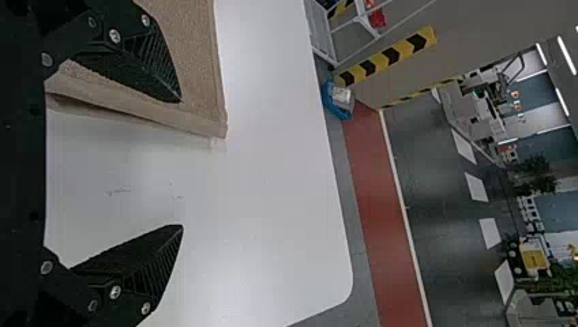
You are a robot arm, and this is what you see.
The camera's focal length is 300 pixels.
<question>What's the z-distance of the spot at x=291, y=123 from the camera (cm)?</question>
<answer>42.6 cm</answer>
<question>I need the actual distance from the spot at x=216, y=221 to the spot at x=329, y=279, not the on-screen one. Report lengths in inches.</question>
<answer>7.6 in</answer>
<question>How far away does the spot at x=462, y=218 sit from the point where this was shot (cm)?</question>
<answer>472.4 cm</answer>
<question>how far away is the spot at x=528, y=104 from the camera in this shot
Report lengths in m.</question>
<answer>10.715 m</answer>
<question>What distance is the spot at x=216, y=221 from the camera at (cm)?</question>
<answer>28.8 cm</answer>
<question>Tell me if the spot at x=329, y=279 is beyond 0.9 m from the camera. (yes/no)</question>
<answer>no</answer>
